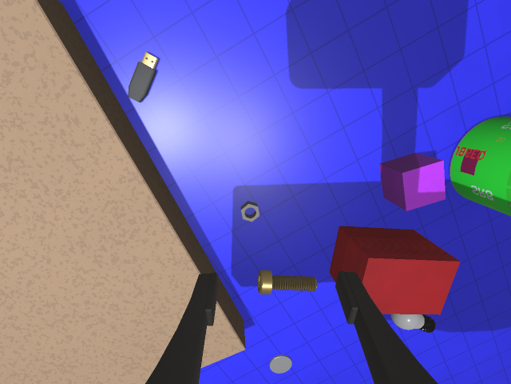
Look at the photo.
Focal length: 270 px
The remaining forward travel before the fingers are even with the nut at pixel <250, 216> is nine centimetres.
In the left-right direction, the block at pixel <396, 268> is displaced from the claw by nine centimetres right.
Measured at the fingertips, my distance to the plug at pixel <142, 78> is fourteen centimetres.
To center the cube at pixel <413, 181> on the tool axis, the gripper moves ten centimetres right and zero centimetres up.
